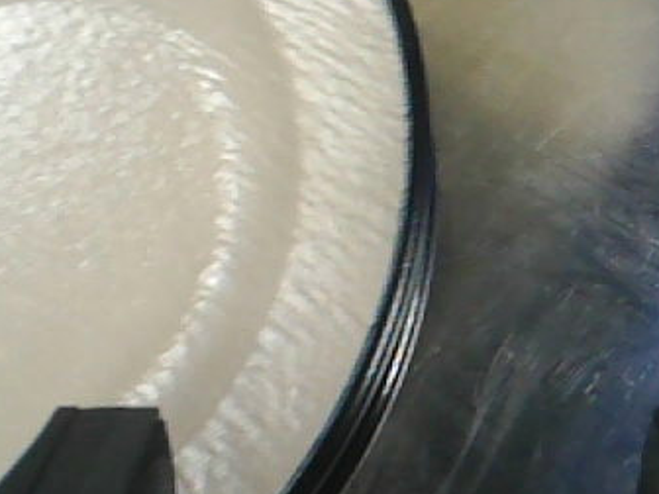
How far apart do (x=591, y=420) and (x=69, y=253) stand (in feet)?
0.42

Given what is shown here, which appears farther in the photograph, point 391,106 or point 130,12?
point 130,12

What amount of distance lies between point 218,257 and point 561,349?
3.22 inches

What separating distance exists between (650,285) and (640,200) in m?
0.02

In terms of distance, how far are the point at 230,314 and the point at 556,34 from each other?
0.11 metres

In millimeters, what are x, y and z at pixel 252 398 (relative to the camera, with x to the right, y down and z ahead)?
(-15, 30, 191)

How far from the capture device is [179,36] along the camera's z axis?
0.789 ft

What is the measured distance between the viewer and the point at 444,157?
0.25m

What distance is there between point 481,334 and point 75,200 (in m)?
0.10

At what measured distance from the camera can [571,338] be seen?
222mm

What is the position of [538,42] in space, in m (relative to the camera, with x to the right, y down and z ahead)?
(0.055, -0.054, 0.250)

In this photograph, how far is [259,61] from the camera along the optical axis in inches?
8.72

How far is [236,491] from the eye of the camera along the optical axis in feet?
0.59

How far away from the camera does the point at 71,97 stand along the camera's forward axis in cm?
24.7

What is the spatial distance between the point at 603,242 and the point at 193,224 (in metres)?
0.10

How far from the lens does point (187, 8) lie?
0.24m

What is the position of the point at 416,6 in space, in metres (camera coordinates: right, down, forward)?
(0.025, -0.068, 0.272)

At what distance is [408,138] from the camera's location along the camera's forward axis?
0.650 feet

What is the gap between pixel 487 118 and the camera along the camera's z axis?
24.7cm

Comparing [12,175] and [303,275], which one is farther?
[12,175]
